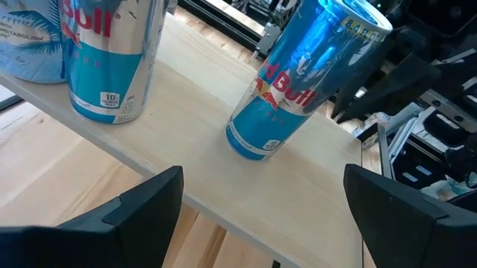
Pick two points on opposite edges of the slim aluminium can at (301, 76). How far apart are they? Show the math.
True span: about 4.9 cm
Edges: (270, 52), (328, 97)
Span in the image = sqrt((328 - 270)^2 + (97 - 52)^2) = 73 px
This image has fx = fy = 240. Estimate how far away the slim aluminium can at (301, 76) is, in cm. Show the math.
Distance = focal length * true span / span in the image = 240 * 4.9 / 73 = 16.1 cm
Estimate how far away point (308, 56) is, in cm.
14.0
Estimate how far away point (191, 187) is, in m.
0.18
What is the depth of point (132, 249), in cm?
6.6
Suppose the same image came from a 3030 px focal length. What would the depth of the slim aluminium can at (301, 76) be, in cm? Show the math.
Distance = focal length * true span / span in the image = 3030 * 4.9 / 73 = 203.4 cm
